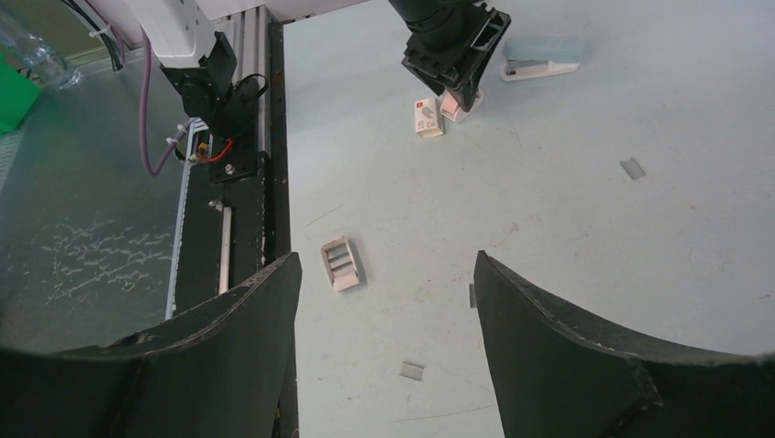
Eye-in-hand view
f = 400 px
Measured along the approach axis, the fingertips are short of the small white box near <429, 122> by 35 centimeters.
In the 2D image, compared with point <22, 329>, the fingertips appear higher.
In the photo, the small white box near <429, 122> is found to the right of the gripper.
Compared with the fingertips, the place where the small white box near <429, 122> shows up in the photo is higher.
